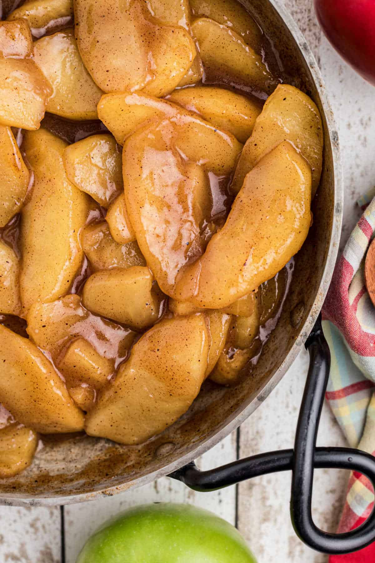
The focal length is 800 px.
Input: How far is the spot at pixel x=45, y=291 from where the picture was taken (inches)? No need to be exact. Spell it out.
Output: Thirteen inches
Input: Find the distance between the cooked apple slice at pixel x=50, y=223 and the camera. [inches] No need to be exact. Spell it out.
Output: Twelve inches
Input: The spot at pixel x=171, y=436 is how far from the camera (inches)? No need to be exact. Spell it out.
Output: Thirteen inches
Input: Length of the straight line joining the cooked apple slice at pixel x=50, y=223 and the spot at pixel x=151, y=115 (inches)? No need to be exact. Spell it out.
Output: Two inches
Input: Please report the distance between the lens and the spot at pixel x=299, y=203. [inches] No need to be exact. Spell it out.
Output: Twelve inches
